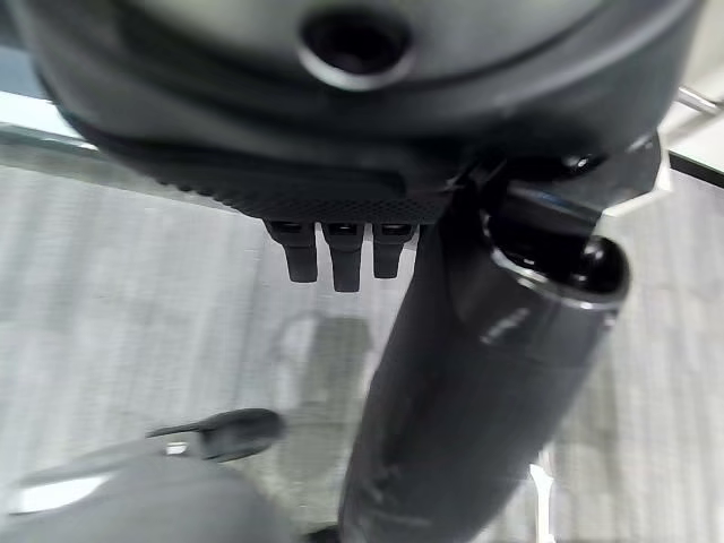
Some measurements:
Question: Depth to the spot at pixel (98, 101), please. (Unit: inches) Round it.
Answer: 2 inches

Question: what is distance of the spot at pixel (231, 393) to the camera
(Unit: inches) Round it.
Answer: 22 inches

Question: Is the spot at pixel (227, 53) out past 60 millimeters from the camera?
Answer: no

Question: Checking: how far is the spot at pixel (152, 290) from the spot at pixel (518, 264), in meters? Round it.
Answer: 0.61 meters

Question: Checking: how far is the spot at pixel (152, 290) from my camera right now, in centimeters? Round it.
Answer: 55 centimeters

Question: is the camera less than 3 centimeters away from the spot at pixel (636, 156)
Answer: no

